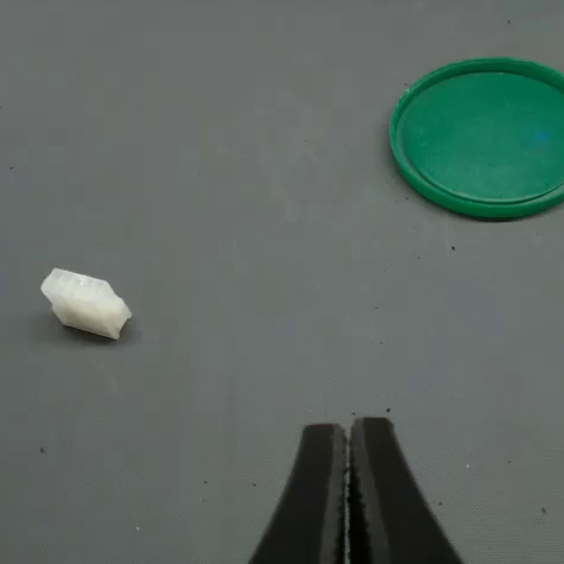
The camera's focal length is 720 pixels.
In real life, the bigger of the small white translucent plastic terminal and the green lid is the green lid.
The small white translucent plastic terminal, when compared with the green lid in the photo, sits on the left.
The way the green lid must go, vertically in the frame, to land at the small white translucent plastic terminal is down.
